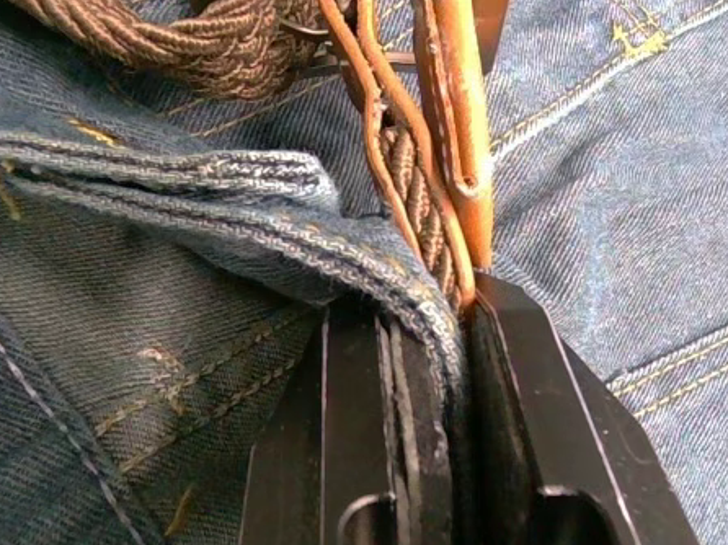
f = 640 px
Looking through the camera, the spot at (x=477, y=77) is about 9 centimetres away.
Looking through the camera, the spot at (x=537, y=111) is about 15 centimetres away.
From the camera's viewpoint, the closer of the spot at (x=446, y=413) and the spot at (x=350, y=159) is the spot at (x=446, y=413).
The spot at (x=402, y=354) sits 7 centimetres from the camera.
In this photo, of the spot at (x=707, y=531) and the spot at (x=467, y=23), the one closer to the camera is the spot at (x=467, y=23).
